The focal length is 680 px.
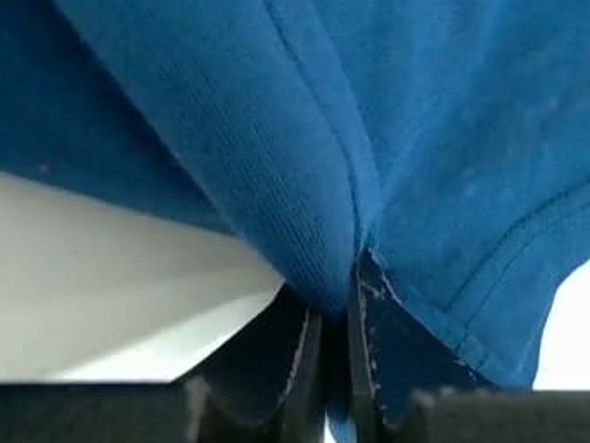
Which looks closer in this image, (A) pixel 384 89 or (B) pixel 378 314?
(B) pixel 378 314

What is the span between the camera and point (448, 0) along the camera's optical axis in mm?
143

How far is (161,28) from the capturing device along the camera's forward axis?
0.337ft

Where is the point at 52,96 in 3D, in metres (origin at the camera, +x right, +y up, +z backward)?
(-0.036, 0.019, -0.102)

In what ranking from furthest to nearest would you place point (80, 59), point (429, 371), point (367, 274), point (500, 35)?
point (500, 35) > point (367, 274) > point (80, 59) > point (429, 371)

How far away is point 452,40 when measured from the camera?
0.146 meters

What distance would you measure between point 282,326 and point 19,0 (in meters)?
0.060

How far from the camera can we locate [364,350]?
0.297 ft

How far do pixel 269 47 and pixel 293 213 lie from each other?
0.094 feet

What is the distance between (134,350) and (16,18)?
65 millimetres

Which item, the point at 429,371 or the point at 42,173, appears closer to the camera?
the point at 429,371

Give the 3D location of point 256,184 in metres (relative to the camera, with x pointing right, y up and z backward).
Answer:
(-0.006, 0.006, -0.115)

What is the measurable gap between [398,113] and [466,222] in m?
0.036

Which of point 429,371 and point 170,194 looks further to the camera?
point 170,194

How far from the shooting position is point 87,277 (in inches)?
4.85

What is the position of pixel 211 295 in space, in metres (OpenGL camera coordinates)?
(-0.016, -0.015, -0.139)

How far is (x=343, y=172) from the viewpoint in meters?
0.128

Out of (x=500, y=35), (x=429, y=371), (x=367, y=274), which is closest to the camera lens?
(x=429, y=371)

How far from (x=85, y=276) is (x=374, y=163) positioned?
0.194 feet

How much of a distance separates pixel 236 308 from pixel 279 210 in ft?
0.110

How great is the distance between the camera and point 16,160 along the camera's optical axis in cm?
10.3

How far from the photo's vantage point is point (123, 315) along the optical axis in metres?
0.130

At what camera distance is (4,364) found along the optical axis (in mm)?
121
